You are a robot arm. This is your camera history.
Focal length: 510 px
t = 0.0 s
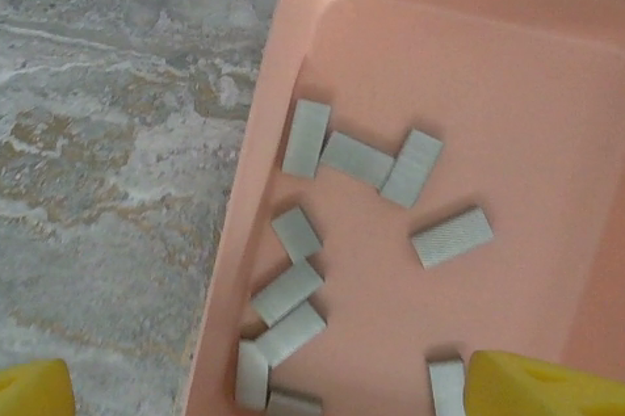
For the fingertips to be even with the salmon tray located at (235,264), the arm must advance 0.074 m.
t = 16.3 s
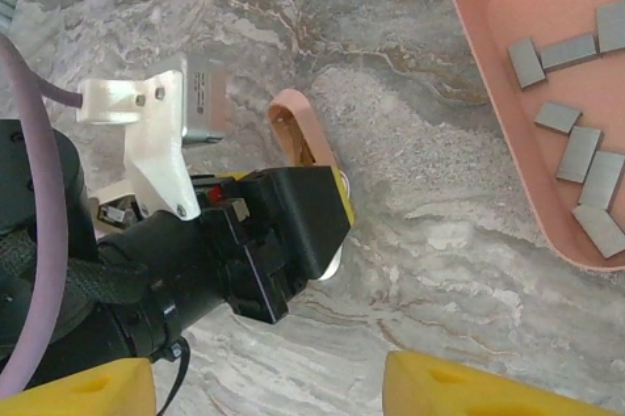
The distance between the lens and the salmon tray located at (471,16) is 0.271 m.
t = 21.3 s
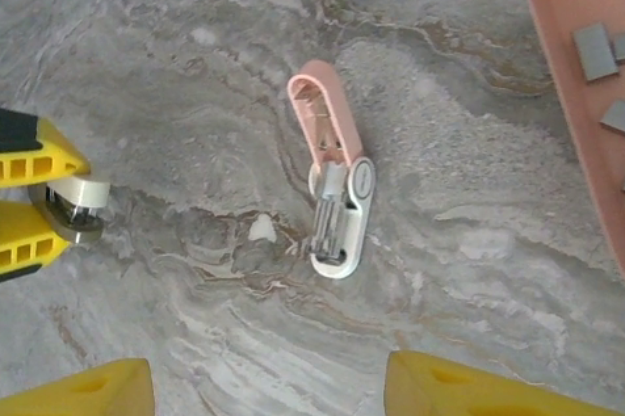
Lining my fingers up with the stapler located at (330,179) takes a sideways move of 0.036 m right.
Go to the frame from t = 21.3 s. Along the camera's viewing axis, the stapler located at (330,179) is 0.277 m out.
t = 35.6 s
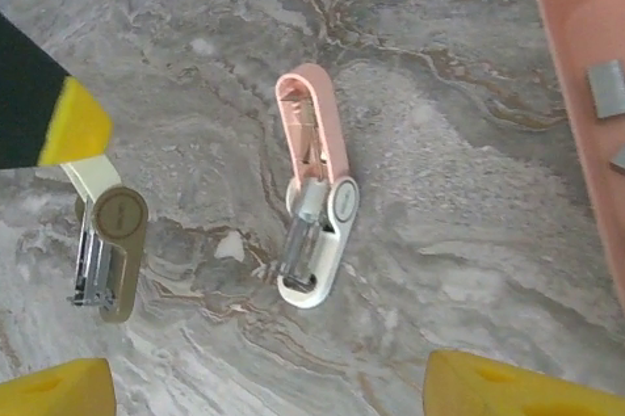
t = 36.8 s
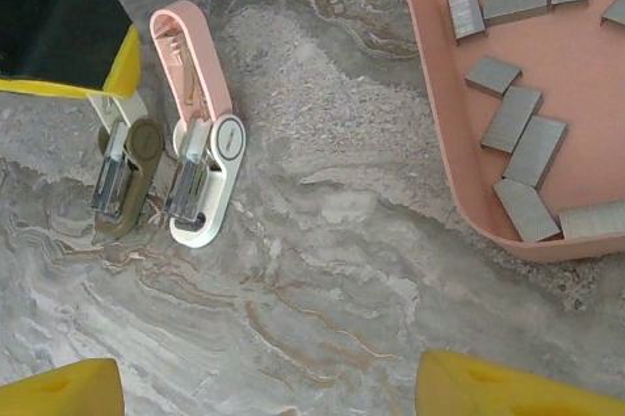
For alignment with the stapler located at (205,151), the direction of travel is left.
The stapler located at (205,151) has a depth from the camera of 0.248 m.
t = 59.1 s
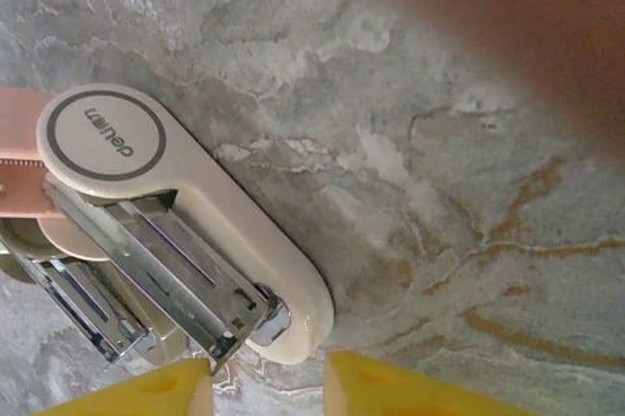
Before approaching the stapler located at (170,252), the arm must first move 0.018 m left and 0.020 m up.
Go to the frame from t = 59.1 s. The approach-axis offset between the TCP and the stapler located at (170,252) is 0.011 m.
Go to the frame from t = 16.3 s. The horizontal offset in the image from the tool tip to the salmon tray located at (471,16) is 0.111 m right.
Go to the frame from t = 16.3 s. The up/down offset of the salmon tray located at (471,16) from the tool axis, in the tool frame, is 0.038 m up.
